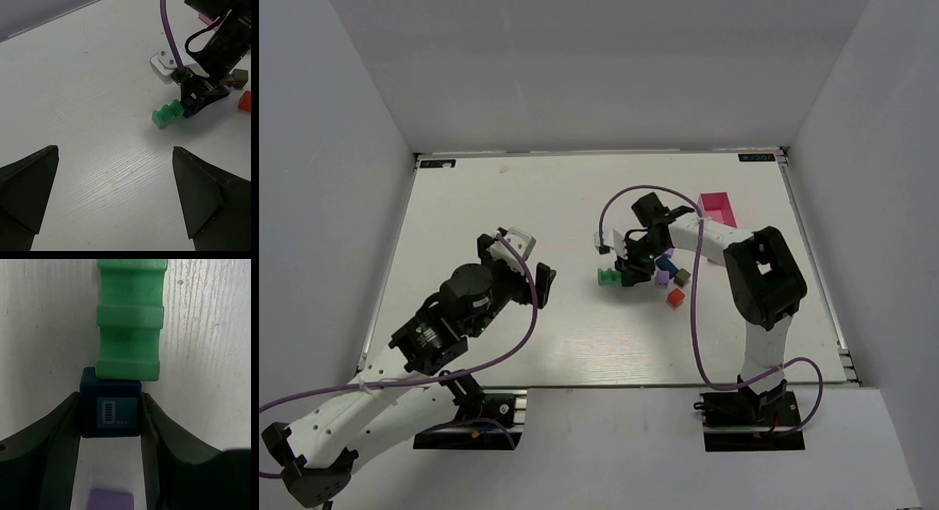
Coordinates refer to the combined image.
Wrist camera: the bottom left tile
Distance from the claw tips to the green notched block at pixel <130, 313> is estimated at two inches.
